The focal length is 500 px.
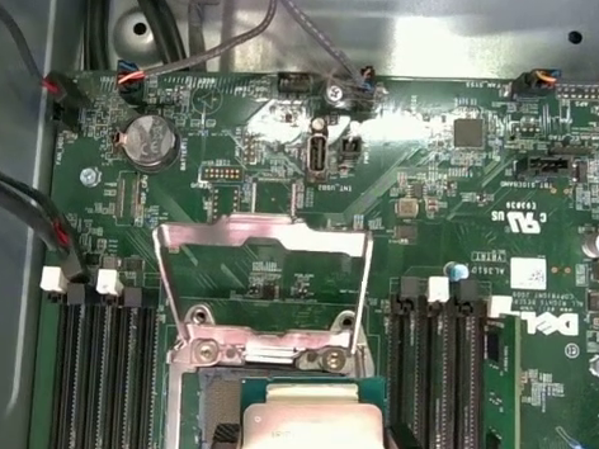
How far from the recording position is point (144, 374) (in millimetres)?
186

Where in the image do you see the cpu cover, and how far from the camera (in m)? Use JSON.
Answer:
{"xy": [263, 230], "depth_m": 0.137}

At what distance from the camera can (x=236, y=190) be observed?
0.20 meters

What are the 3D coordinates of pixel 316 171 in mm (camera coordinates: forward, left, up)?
(183, -6, 19)

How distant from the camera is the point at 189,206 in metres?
0.20

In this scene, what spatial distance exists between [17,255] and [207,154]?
79 millimetres

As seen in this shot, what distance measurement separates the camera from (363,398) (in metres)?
0.15

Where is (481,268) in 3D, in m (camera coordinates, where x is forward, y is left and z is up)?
(0.189, -0.068, -0.016)

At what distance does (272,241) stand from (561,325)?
4.40 inches

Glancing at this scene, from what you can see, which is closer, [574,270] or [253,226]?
[253,226]

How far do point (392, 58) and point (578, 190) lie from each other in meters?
0.09

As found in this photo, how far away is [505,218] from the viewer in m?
0.19

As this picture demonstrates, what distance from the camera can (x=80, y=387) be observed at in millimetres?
185

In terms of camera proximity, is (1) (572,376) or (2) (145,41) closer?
(1) (572,376)

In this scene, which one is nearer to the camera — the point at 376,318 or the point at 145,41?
the point at 376,318

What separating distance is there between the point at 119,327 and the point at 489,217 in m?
0.14

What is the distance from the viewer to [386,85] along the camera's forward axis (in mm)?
198

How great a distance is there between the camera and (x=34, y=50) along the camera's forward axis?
187 mm

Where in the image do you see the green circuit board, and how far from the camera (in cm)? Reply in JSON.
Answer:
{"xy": [494, 170], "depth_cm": 19.3}
